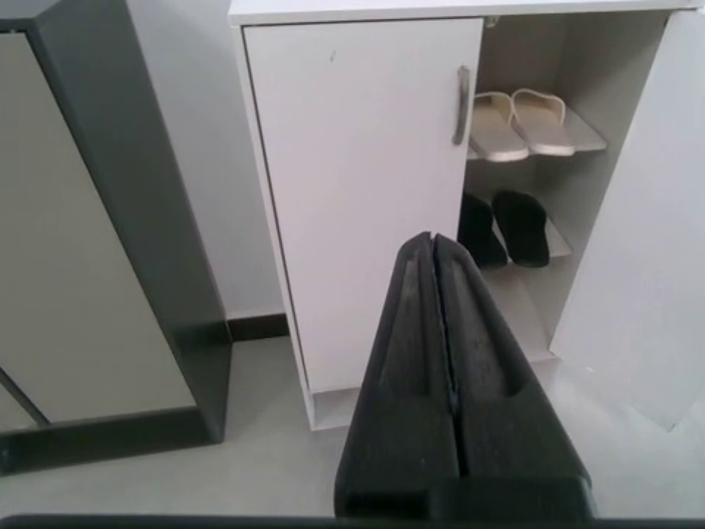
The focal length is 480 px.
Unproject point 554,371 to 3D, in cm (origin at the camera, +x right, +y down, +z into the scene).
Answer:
(43.8, 23.2, 102.0)

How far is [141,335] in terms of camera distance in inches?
28.26

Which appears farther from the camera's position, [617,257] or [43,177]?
[617,257]

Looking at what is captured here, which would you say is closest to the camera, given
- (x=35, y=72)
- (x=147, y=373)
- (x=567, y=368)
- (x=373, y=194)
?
(x=35, y=72)

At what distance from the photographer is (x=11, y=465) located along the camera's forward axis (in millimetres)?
927

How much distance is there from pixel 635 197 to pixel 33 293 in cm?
80.1

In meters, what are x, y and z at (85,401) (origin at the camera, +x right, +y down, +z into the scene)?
(-0.426, 0.221, 0.811)

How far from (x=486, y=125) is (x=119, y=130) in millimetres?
480

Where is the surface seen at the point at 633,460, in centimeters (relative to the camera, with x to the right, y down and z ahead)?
(54.4, 38.0, 89.0)

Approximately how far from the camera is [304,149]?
552 millimetres

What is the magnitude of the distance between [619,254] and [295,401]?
2.215 ft

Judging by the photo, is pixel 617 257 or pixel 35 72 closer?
pixel 35 72

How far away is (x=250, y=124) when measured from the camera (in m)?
0.519

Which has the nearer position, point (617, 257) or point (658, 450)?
point (617, 257)

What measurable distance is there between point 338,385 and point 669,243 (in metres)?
0.565

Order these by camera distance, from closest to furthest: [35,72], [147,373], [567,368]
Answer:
[35,72], [147,373], [567,368]

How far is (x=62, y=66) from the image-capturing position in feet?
1.622

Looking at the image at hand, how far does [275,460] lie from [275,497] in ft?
0.224

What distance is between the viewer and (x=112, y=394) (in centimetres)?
80.5

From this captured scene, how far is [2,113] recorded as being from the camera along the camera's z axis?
49.7 cm

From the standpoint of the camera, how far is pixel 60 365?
2.450ft

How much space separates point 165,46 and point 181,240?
0.965ft

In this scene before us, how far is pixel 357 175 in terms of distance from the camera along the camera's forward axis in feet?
1.912
